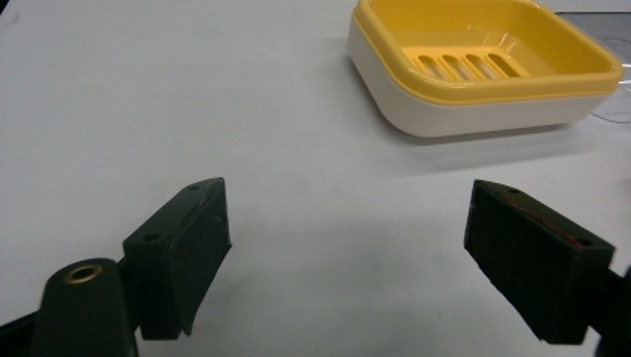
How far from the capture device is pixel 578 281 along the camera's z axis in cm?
6.3

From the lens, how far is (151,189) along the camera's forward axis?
13.0cm

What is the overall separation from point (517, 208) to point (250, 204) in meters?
0.092

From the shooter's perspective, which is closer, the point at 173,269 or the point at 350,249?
the point at 173,269

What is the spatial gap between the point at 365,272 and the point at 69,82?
0.560 feet

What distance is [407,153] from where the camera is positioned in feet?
0.524

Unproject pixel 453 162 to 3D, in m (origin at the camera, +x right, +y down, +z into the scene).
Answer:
(0.068, -0.008, 0.160)

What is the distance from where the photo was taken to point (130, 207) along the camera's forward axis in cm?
12.4

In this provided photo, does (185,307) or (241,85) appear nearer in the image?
(185,307)

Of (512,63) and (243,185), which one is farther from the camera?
(512,63)

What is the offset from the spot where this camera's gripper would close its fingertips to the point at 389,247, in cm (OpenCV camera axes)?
(1.9, 2.0, 1.3)

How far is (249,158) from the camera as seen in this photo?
0.478ft

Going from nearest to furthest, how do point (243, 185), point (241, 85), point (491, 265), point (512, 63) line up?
point (491, 265)
point (243, 185)
point (241, 85)
point (512, 63)

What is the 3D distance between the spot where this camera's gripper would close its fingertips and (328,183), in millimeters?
29

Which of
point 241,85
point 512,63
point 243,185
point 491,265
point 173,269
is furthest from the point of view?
point 512,63

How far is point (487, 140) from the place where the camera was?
17.3cm

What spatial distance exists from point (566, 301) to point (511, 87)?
0.357ft

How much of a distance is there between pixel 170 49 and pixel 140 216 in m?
0.114

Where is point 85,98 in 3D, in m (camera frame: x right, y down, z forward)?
(-0.112, -0.039, 0.156)

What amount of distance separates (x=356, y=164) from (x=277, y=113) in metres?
0.049

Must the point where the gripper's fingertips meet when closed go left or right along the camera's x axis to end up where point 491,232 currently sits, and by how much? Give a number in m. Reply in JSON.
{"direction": "right", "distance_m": 0.037}

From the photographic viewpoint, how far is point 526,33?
0.209 m

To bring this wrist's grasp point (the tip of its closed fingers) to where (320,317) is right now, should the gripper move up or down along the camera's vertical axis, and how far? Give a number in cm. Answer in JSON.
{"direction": "down", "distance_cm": 3.9}

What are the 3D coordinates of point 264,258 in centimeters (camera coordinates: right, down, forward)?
(-1.9, 2.9, 11.8)

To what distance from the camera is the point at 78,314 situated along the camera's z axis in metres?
0.050

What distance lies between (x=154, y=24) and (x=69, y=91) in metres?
0.074

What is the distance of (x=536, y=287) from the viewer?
0.234ft
